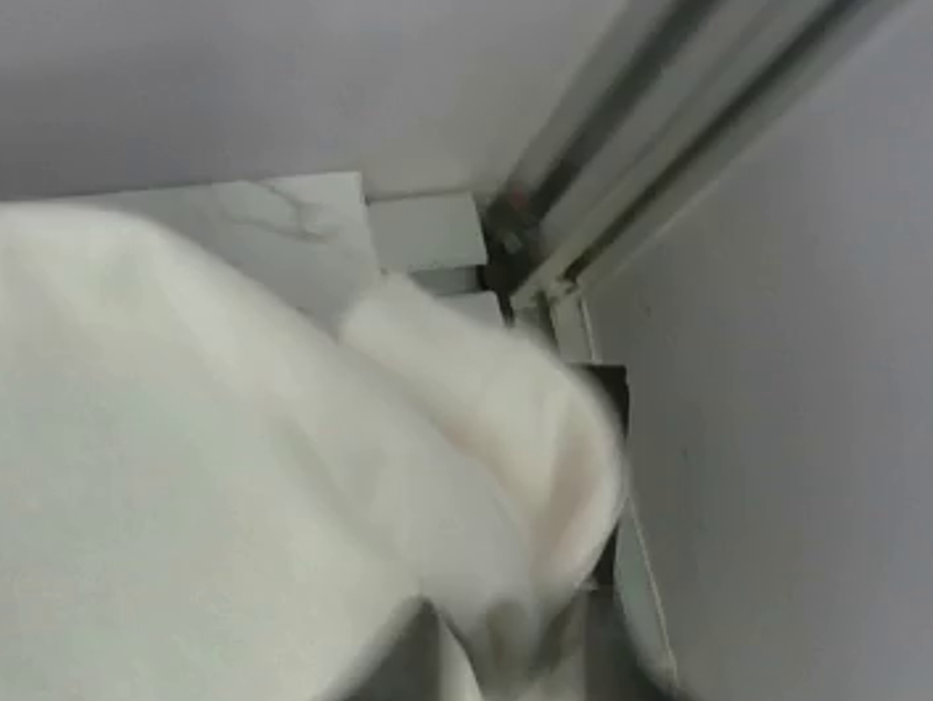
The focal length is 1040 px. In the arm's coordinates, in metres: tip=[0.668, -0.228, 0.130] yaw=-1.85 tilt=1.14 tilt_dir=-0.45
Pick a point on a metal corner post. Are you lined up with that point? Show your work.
Metal corner post: pixel (741, 27)
Going straight down, the gripper lands at: (510, 622)
Offset right in the picture ≈ 0.048 m
Offset up in the picture ≈ 0.115 m
Picture right, in the arm's axes = (cos(yaw), sin(yaw)) = (cos(-1.85), sin(-1.85)) = (-0.276, -0.961)
Picture up, in the arm's axes = (-sin(yaw), cos(yaw)) = (0.961, -0.276)
Move = offset right · picture right + offset up · picture up = 0.048 · (-0.276, -0.961) + 0.115 · (0.961, -0.276) = (0.097, -0.078) m
Target = tip + move = (0.668, -0.228) + (0.097, -0.078) = (0.765, -0.306) m
Length of the move = √(0.097² + (-0.078)²) = 0.124 m
Lined up (within 0.02 m)? 0.124 ≥ 0.02, so no
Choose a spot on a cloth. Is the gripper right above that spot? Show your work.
Cloth: pixel (27, 503)
Going straight down, the gripper lands at: (510, 622)
Offset right in the picture ≈ -0.072 m
Offset up in the picture ≈ 0.027 m
Picture right, in the arm's axes = (cos(yaw), sin(yaw)) = (cos(-1.85), sin(-1.85)) = (-0.276, -0.961)
Picture up, in the arm's axes = (-sin(yaw), cos(yaw)) = (0.961, -0.276)
Move = offset right · picture right + offset up · picture up = -0.072 · (-0.276, -0.961) + 0.027 · (0.961, -0.276) = (0.046, 0.062) m
Target = tip + move = (0.668, -0.228) + (0.046, 0.062) = (0.714, -0.166) m
Length of the move = √(0.046² + 0.062²) = 0.077 m
Lined up (within 0.02 m)? 0.077 ≥ 0.02, so no
